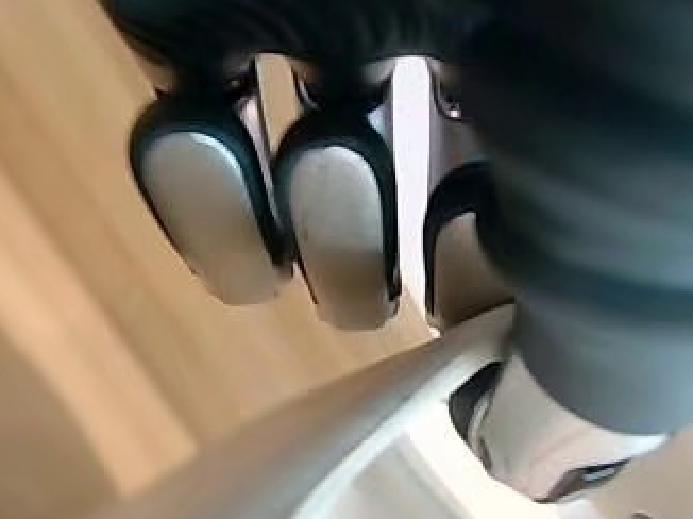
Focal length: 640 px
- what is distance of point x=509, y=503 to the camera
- Depth: 15.9 centimeters.
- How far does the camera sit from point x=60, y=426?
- Around 14.5 centimeters.
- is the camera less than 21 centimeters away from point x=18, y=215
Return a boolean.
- True
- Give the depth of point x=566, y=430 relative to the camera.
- It's 7.6 centimeters away.
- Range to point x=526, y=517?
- About 16.2 centimeters from the camera.
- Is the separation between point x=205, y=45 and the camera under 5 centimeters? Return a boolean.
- False
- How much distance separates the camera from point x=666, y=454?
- Roughly 9.4 centimeters from the viewpoint.
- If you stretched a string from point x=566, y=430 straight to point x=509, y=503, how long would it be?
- I'd say 9.5 centimeters.
